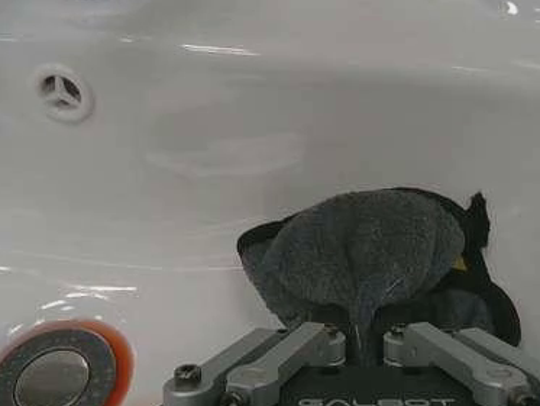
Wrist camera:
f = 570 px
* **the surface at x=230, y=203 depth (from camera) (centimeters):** 27.7
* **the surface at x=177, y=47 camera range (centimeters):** 24.5
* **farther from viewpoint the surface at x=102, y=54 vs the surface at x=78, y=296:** surface at x=78, y=296
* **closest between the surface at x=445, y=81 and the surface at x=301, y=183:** surface at x=445, y=81
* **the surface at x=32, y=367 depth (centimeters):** 28.9
